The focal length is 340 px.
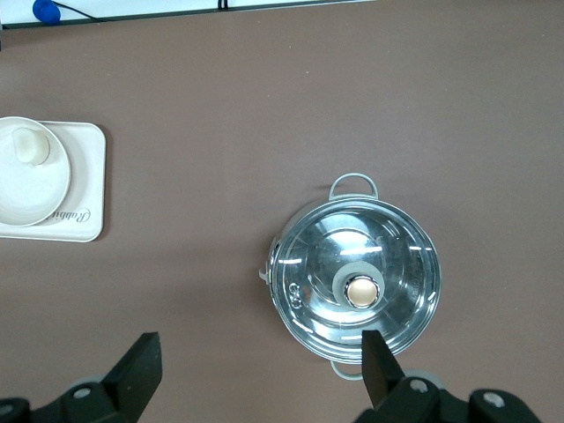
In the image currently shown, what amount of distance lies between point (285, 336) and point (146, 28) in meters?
0.62

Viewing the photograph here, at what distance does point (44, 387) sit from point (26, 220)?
1.060 feet

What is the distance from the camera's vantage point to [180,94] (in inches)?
24.51

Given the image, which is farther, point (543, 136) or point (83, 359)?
point (83, 359)

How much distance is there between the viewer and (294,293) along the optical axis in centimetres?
50.5

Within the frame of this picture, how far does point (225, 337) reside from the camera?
0.64 metres

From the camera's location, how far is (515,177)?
0.60 m

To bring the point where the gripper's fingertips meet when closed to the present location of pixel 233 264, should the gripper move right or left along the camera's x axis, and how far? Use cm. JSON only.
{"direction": "left", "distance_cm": 8.3}

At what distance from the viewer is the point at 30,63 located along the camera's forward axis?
0.63 m

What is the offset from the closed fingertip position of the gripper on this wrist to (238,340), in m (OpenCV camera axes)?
(-0.075, 0.178, 0.471)

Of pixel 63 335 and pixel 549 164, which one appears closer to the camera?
pixel 549 164

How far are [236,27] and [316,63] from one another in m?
0.16

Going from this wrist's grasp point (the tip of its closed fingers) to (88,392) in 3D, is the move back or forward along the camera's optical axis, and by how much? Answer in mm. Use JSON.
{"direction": "back", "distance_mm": 61}

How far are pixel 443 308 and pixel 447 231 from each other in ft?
0.47

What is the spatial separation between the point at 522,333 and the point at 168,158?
2.363 feet

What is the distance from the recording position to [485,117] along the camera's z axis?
0.60m

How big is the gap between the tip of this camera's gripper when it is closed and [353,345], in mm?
400

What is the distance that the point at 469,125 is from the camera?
603 millimetres

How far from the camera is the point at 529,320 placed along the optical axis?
0.61 metres

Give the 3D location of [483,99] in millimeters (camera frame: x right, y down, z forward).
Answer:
(354, -202, 601)

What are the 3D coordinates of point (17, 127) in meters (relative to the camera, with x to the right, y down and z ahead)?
(-0.487, -0.156, 0.616)

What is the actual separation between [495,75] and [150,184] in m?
0.65

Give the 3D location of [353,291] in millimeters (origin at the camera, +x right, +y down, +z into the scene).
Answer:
(89, 100, 436)

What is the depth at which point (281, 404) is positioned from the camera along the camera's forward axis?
0.64 meters
